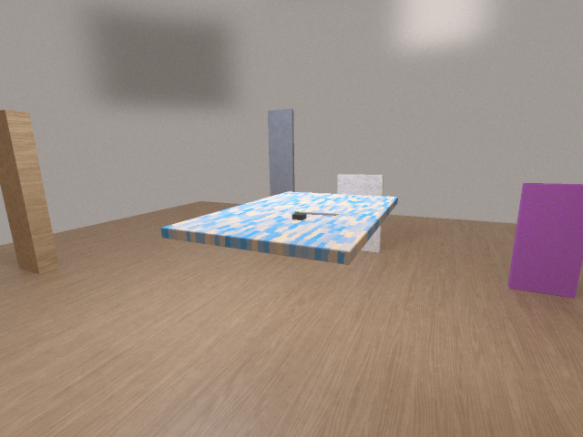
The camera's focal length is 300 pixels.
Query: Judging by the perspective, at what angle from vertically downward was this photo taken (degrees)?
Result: 77°.
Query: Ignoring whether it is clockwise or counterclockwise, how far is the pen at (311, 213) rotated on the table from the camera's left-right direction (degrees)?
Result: 16°.
